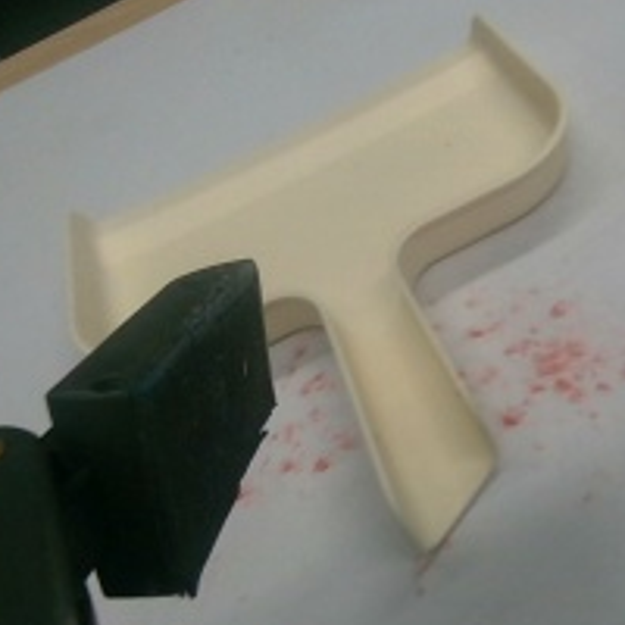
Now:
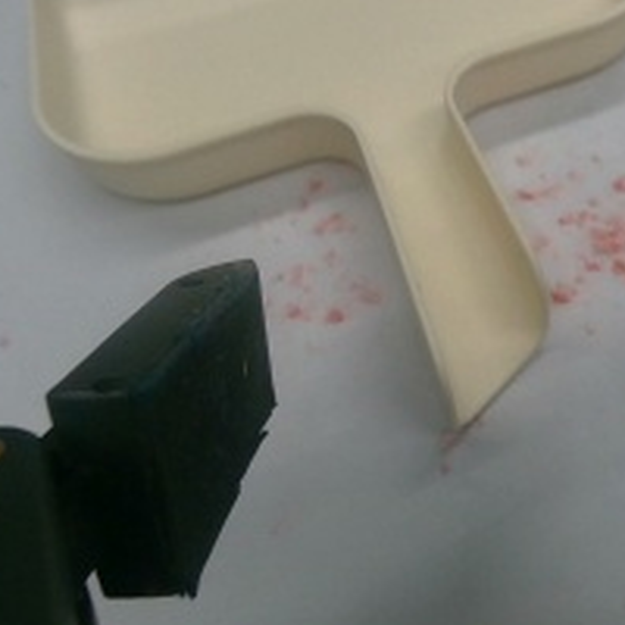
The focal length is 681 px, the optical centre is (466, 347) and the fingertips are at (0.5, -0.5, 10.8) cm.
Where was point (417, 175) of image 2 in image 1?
[382, 330]
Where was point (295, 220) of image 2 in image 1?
[284, 385]
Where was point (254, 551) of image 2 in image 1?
out of view
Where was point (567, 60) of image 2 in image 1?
[498, 210]
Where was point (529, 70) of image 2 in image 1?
[466, 225]
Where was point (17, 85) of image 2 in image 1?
[60, 308]
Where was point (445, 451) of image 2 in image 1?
[419, 575]
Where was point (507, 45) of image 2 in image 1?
[440, 210]
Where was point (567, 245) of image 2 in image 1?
[514, 372]
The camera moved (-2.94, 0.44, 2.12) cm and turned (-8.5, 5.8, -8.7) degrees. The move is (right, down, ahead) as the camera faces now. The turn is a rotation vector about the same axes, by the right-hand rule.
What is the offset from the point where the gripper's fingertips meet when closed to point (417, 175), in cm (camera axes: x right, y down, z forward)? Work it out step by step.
Match in image 1: (382, 330)
Lens distortion: small
With the camera's turn undone = (382, 330) rotated by (8.5, -5.8, 8.7) degrees = (321, 208)
Disparity in x = 321 − 417 = -96 px
Pixels from centre = 321 − 466 = -145 px
Depth = (focal length × move right − pixels from centre × move ahead) / disparity = (681 × (-2.94) − (-145) × 2.12) / (-96) = (-2002.14 − (-307.4)) / (-96) = -1694.74 / (-96) = 17.7 cm
Right of the camera = (x − centre x) × depth / focal length = (417 − 466) × 17.7 / 681 = -1.3 cm
Down from the camera = (y − centre y) × depth / focal length = (175 − 347) × 17.7 / 681 = -4.5 cm
Offset = (right, down, depth) − fingertips = (-1.3, -4.5, 17.7) − (0.5, -0.5, 10.8) = (-1.8, -4.0, 6.9) cm
Between the fingers? no
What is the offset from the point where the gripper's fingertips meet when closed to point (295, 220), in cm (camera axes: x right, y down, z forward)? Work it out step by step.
Match in image 1: (284, 385)
Lens distortion: small
With the camera's turn undone = (284, 385) rotated by (8.5, -5.8, 8.7) degrees = (211, 249)
Disparity in x = 211 − 295 = -84 px
Pixels from centre = 211 − 466 = -255 px
Depth = (focal length × move right − pixels from centre × move ahead) / disparity = (681 × (-2.94) − (-255) × 2.12) / (-84) = (-2002.14 − (-540.6)) / (-84) = -1461.54 / (-84) = 17.4 cm
Right of the camera = (x − centre x) × depth / focal length = (295 − 466) × 17.4 / 681 = -4.4 cm
Down from the camera = (y − centre y) × depth / focal length = (220 − 347) × 17.4 / 681 = -3.2 cm
Offset = (right, down, depth) − fingertips = (-4.4, -3.2, 17.4) − (0.5, -0.5, 10.8) = (-4.9, -2.7, 6.6) cm
Between the fingers? no
